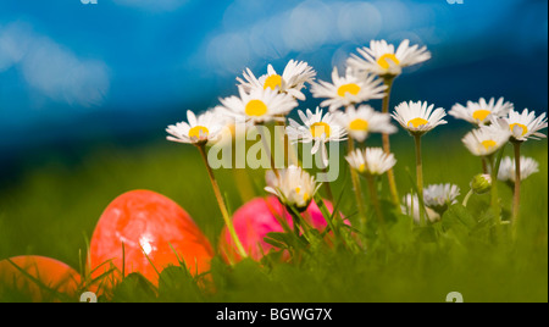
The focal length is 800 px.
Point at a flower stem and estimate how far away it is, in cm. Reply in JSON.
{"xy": [387, 142], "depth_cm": 26.9}
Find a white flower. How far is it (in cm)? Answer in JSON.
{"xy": [387, 57], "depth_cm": 24.7}
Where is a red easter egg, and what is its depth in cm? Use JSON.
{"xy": [148, 237], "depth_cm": 30.0}
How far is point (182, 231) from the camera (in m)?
0.308
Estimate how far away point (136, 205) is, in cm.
30.9
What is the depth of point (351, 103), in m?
0.242
